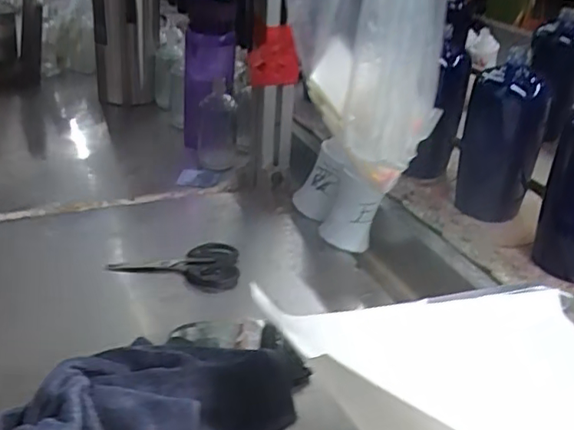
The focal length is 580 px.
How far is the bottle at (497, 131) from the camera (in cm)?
67.3
